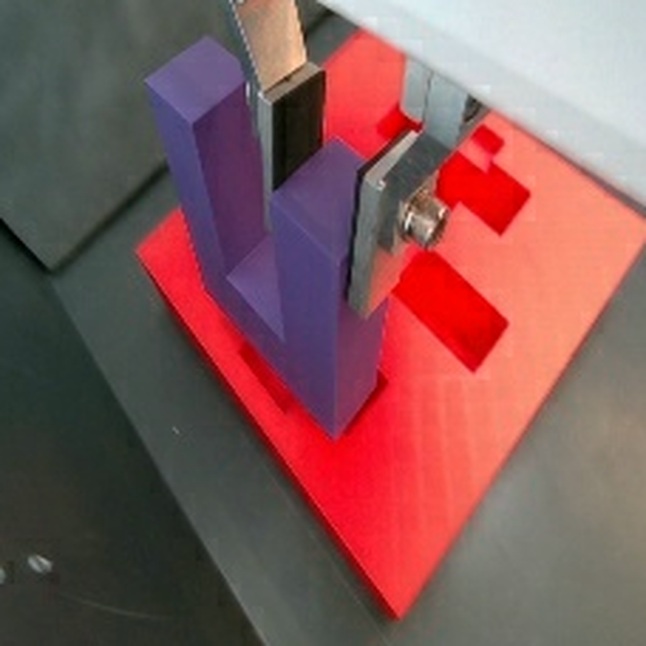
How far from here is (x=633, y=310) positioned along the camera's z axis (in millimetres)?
313

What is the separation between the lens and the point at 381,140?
313 mm

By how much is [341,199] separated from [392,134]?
21.8cm

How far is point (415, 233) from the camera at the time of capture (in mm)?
114

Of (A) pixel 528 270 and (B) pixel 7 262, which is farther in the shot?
(B) pixel 7 262

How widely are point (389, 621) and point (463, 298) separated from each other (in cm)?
15.0

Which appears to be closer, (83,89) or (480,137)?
(480,137)

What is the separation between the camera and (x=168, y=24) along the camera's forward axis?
0.375 meters

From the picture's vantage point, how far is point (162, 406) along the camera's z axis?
12.08 inches

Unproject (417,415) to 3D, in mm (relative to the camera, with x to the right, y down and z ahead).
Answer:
(51, 37, 239)

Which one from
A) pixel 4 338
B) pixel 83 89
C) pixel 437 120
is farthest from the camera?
pixel 83 89

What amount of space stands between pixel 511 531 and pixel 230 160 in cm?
22.3

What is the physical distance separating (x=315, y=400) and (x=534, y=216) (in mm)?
175

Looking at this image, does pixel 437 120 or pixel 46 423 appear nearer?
pixel 437 120

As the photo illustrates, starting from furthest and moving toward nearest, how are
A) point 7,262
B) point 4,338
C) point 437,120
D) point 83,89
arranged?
point 83,89 > point 7,262 > point 4,338 > point 437,120

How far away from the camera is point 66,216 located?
35.3 centimetres

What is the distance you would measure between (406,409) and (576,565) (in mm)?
122

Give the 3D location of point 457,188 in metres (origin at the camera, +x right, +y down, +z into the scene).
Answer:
(0.100, -0.075, 0.336)

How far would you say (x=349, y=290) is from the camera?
137 mm

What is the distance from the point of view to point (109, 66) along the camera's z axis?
35.6 centimetres

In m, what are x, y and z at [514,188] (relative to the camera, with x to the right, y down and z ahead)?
(0.125, -0.066, 0.297)

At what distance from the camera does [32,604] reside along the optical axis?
0.150 meters

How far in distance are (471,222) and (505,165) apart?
0.043 metres
